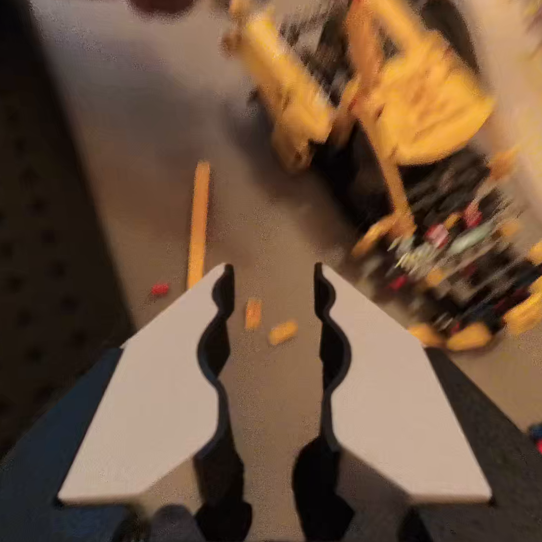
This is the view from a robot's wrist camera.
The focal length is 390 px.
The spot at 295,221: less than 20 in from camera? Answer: yes
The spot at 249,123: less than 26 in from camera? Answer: yes
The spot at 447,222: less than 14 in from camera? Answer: yes
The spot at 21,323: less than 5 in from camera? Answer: no
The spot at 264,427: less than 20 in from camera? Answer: yes
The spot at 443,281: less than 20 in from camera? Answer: yes
